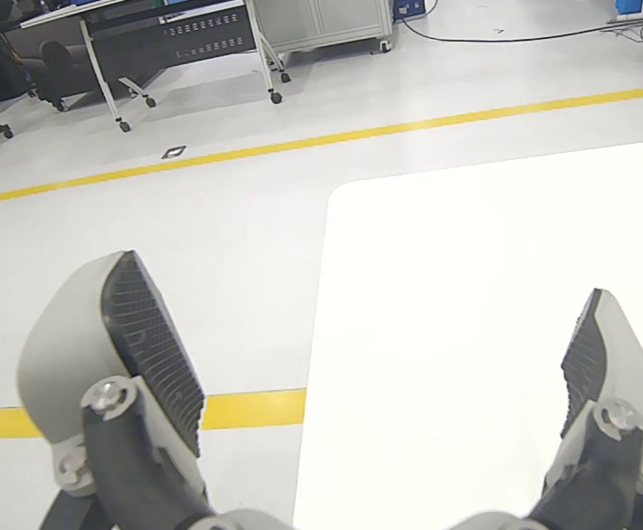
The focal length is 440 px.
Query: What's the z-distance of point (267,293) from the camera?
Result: 1.42 m
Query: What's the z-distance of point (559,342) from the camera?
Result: 0.30 m
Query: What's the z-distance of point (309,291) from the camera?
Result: 1.38 m
